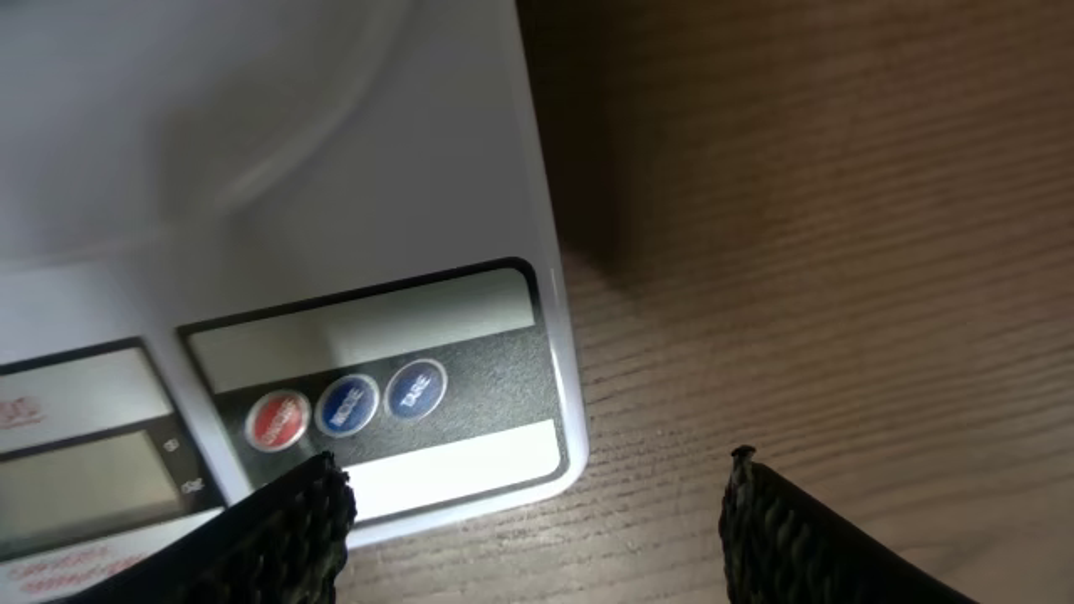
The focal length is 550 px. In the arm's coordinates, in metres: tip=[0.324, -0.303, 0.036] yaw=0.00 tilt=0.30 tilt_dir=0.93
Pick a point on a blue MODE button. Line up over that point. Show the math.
Blue MODE button: pixel (415, 391)
Going straight down, the gripper lands at: (516, 431)
Offset right in the image ≈ -0.021 m
Offset up in the image ≈ 0.011 m
Image right, in the arm's axes = (cos(yaw), sin(yaw)) = (cos(0.00), sin(0.00)) = (1.000, 0.000)
Image up, in the arm's axes = (-sin(yaw), cos(yaw)) = (0.000, 1.000)
Move = offset right × image right + offset up × image up = -0.021 × (1.000, 0.000) + 0.011 × (0.000, 1.000) = (-0.021, 0.011) m
New position = tip + move = (0.324, -0.303) + (-0.021, 0.011) = (0.303, -0.292) m
Distance to move = √((-0.021)² + 0.011²) = 0.024 m
Lined up before moving (within 0.02 m)? 0.024 ≥ 0.02, so no
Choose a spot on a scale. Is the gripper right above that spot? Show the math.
Scale: pixel (286, 299)
Going straight down, the gripper lands at: (516, 431)
Offset right in the image ≈ -0.044 m
Offset up in the image ≈ 0.032 m
Image right, in the arm's axes = (cos(yaw), sin(yaw)) = (cos(0.00), sin(0.00)) = (1.000, 0.000)
Image up, in the arm's axes = (-sin(yaw), cos(yaw)) = (0.000, 1.000)
Move = offset right × image right + offset up × image up = -0.044 × (1.000, 0.000) + 0.032 × (0.000, 1.000) = (-0.044, 0.032) m
New position = tip + move = (0.324, -0.303) + (-0.044, 0.032) = (0.280, -0.271) m
Distance to move = √((-0.044)² + 0.032²) = 0.054 m
Lined up (within 0.02 m)? 0.054 ≥ 0.02, so no
